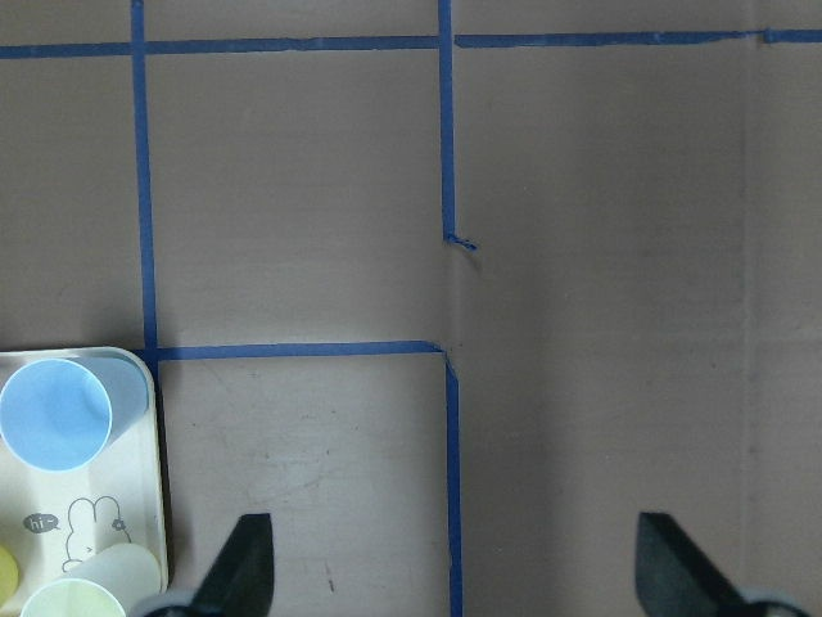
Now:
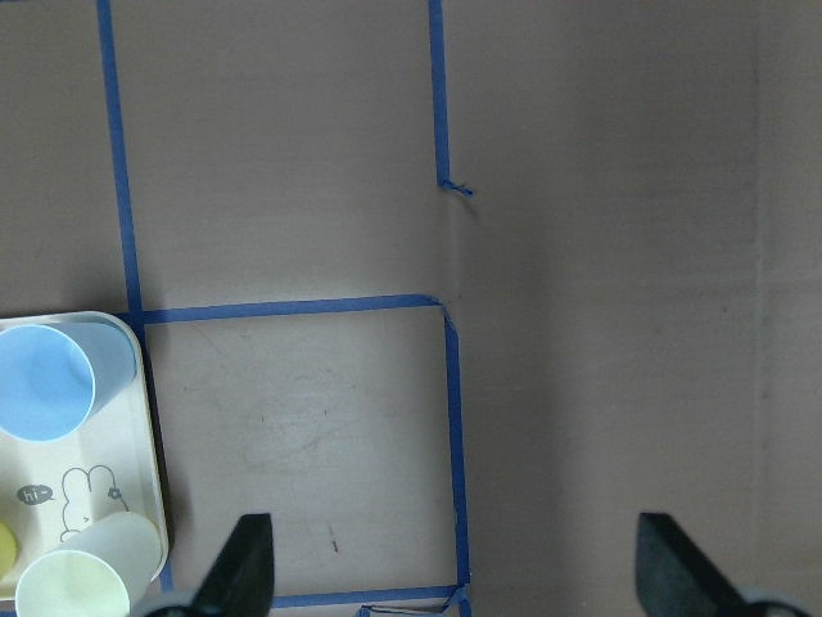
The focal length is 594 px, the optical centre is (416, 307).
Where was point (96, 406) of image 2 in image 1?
[110, 439]
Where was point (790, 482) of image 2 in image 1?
[777, 536]
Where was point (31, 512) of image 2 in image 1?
[36, 540]
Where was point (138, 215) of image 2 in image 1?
[159, 257]
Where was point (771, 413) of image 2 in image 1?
[758, 467]
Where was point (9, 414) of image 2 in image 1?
[26, 443]
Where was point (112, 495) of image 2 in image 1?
[116, 526]
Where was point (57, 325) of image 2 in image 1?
[77, 359]
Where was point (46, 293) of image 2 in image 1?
[67, 328]
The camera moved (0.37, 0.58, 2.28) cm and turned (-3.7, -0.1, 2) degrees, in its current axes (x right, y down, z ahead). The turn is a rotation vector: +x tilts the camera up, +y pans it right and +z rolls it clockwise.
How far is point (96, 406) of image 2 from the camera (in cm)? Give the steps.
Match in image 1: (110, 439)
Lens distortion: small
With the camera's turn undone = (110, 439) rotated by (3.7, 0.1, -2) degrees = (119, 410)
Shift in x = 119 - 96 = 23 px
Pixels from centre = 119 - 416 = -297 px
Depth = (focal length * move right - pixels from centre * move ahead) / shift = (594 * 0.37 - (-297) * 2.28) / 23 = (219.78 - (-677.16)) / 23 = 896.94 / 23 = 39.0 cm
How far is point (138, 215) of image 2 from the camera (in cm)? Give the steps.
Match in image 1: (159, 257)
Lens distortion: small
With the camera's turn undone = (159, 257) rotated by (3.7, 0.1, -2) degrees = (156, 227)
Shift in x = 156 - 138 = 18 px
Pixels from centre = 156 - 416 = -260 px
Depth = (focal length * move right - pixels from centre * move ahead) / shift = (594 * 0.37 - (-260) * 2.28) / 18 = (219.78 - (-592.8)) / 18 = 812.58 / 18 = 45.1 cm
